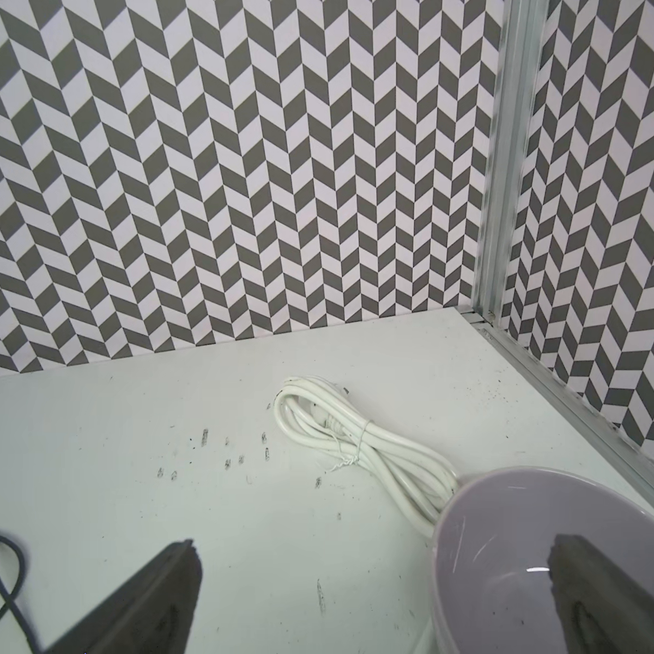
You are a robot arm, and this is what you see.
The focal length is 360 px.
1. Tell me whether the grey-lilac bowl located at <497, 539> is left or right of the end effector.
right
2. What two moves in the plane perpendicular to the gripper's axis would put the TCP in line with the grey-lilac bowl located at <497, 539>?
7.5cm right, 8.6cm down
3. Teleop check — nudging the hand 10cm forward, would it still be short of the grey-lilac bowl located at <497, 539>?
No
